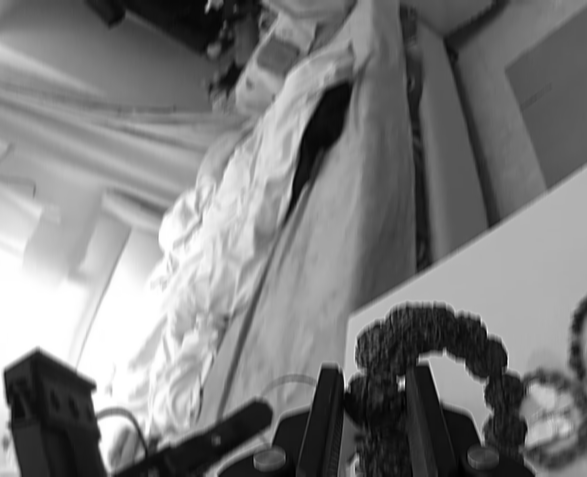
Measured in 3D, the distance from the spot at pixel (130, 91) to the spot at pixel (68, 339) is 1.38 m.
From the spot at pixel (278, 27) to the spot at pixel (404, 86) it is 0.83 m.
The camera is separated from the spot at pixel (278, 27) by 1.51 m.
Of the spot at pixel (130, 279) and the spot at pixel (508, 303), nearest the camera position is the spot at pixel (508, 303).
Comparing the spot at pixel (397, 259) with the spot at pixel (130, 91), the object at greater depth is the spot at pixel (130, 91).
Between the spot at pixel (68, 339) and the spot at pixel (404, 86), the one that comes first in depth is the spot at pixel (404, 86).
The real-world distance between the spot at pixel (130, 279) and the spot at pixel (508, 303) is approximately 2.40 m.
